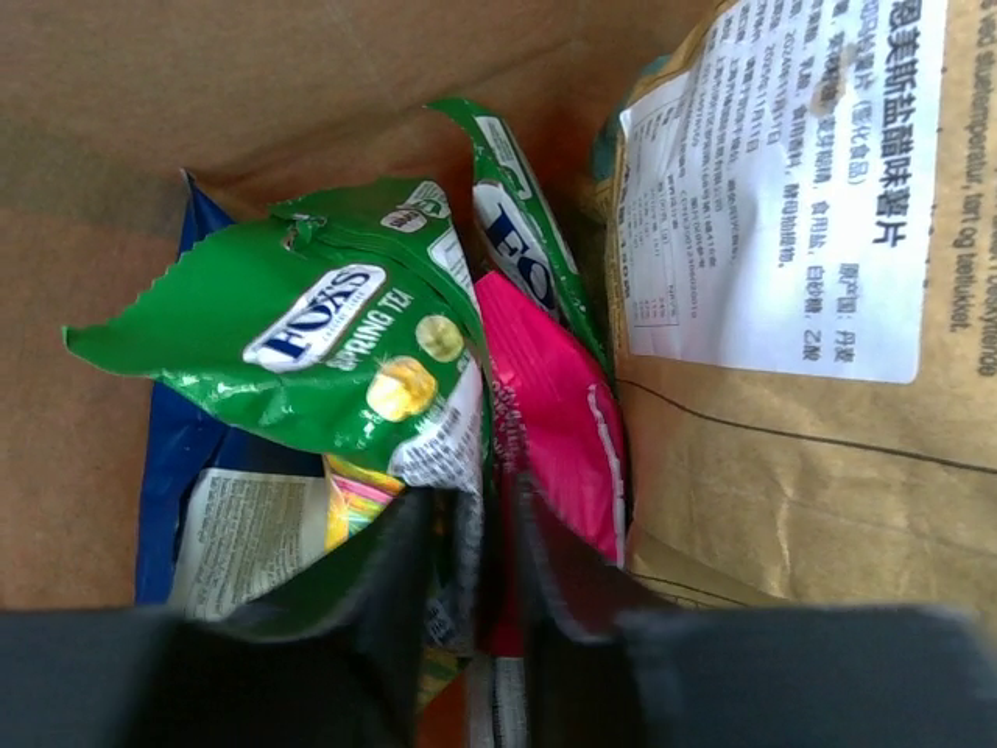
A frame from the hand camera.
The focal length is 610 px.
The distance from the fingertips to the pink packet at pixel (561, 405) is 28 mm.
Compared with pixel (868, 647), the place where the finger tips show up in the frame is higher.
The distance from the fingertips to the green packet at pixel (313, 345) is 56 mm.
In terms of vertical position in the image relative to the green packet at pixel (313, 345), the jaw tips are further down.
